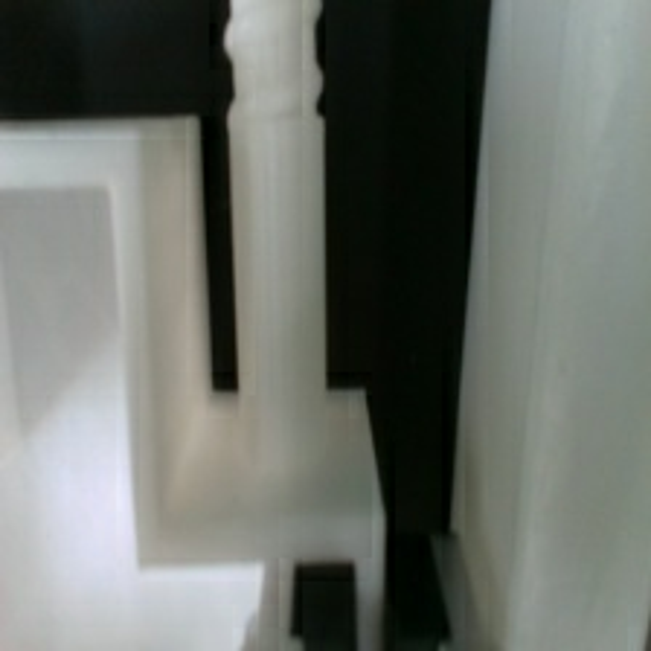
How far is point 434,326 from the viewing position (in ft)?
0.242

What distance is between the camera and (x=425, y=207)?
0.071 metres

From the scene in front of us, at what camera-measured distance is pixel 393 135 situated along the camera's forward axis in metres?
0.070

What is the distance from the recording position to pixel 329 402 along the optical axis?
0.245 feet

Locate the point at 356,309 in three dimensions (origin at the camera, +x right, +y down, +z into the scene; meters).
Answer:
(0.004, -0.001, 0.073)

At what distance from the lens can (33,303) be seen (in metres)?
0.074

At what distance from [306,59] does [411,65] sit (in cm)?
1.6

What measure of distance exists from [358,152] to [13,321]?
58 millimetres

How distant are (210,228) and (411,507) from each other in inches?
1.64

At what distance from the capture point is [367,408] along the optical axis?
0.246 feet

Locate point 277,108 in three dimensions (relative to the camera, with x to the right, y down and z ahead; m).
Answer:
(-0.008, -0.018, 0.068)

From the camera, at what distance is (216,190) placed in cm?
7.2

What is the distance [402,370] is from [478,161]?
2.2 cm

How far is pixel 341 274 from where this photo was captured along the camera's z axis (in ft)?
0.238

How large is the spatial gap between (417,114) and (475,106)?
0.013 meters

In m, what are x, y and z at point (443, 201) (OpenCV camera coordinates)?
(0.017, -0.010, 0.071)

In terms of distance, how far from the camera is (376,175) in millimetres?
70

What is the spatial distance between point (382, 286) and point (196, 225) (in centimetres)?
3.0
